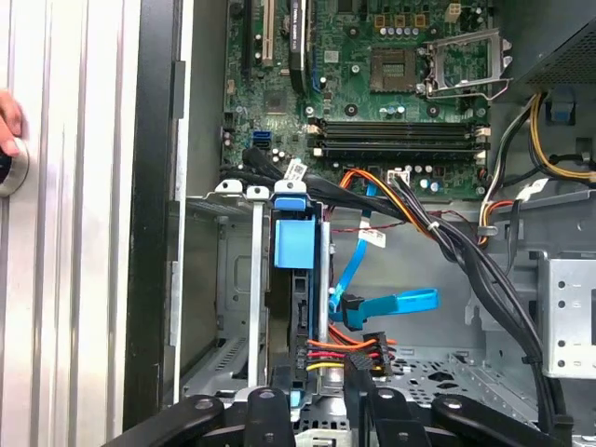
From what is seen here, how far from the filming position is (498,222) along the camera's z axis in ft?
0.991

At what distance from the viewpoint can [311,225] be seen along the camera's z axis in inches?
7.93

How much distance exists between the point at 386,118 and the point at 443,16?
0.110m

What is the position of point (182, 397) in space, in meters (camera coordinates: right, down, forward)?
(-0.063, 0.094, 0.204)

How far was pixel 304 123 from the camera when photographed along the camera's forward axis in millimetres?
346

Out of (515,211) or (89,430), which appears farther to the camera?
(89,430)

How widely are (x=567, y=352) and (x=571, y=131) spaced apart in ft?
0.807

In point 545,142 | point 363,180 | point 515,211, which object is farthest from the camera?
point 545,142

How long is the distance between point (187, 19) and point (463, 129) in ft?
0.811

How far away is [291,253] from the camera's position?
201mm

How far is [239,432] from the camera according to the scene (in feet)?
0.335

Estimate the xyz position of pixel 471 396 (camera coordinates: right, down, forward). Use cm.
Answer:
(12.5, 12.0, 26.0)

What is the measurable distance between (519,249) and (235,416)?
257 millimetres

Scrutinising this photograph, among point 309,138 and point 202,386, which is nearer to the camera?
point 202,386

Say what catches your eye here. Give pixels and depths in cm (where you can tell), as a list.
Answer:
- disk [300,280]: 20.8 cm
- blue data cable [354,264]

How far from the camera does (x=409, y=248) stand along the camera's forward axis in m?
0.355

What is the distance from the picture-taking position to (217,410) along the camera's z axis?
0.340 ft

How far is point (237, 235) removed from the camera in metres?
0.362
